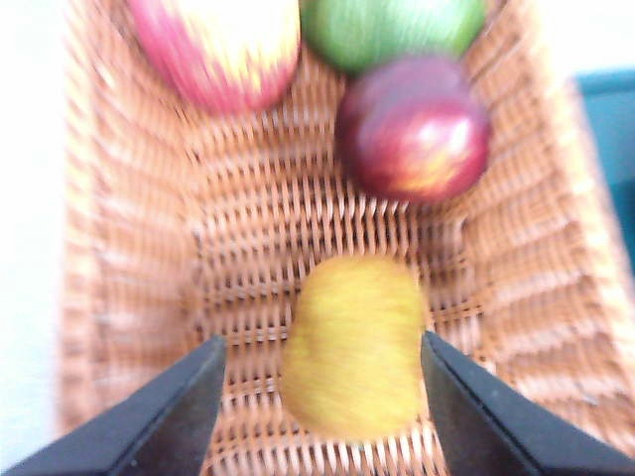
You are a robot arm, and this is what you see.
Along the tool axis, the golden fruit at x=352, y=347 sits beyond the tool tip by 0.03 m.
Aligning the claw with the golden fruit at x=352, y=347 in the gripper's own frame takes 0.01 m to the right and 0.02 m down.
